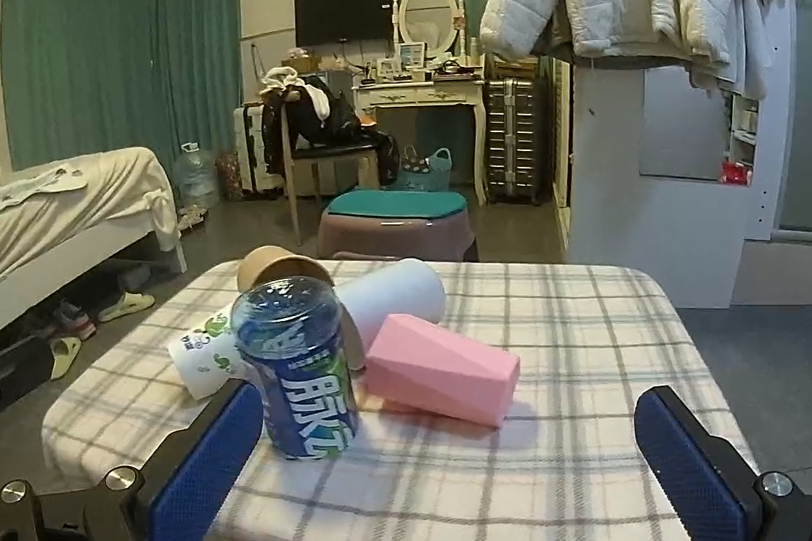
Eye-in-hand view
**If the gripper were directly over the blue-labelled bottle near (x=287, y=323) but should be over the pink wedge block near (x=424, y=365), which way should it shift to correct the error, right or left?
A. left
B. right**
B

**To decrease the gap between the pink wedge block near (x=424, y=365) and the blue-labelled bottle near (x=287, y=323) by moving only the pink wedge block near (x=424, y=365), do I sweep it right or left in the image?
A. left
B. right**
A

